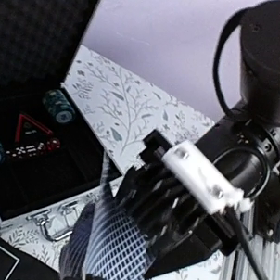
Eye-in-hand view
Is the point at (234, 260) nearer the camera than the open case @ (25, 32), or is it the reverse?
The open case @ (25, 32)
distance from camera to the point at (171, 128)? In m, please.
Approximately 0.653 meters
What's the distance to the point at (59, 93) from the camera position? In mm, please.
Approximately 518 millimeters
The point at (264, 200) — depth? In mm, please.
Approximately 618 millimeters
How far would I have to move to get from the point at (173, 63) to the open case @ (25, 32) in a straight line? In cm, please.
Approximately 42.9 centimeters
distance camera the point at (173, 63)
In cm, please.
Approximately 75.5 centimeters
